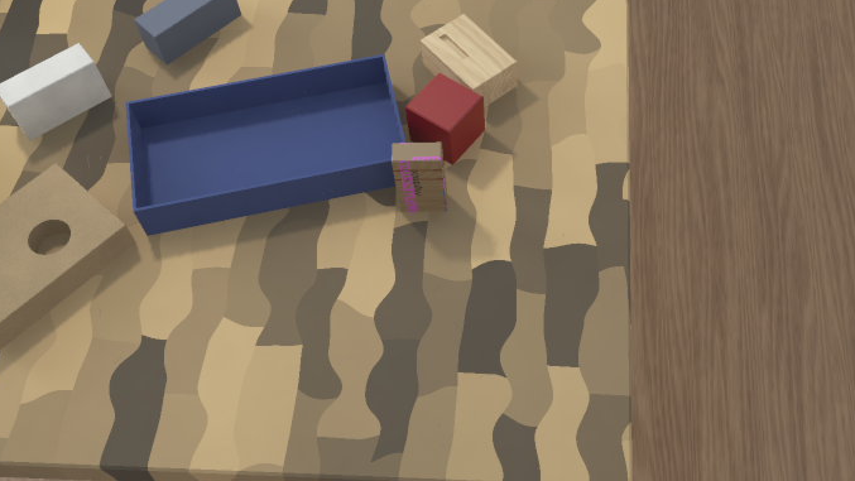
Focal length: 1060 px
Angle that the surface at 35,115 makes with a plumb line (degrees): 0
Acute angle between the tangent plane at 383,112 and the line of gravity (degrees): 90
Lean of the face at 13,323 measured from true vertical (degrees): 0
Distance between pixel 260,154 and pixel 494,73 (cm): 20.4
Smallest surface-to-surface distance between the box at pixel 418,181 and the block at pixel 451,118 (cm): 2.8
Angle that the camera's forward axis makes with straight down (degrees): 33
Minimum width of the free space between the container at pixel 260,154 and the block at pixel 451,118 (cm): 0.6
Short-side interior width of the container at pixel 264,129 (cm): 10.6
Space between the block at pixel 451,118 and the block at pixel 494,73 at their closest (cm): 1.0
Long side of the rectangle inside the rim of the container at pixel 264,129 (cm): 20.8
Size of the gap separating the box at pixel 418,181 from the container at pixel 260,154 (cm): 0.9
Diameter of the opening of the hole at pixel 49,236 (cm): 3.2
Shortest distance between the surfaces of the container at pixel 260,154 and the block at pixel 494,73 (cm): 3.4
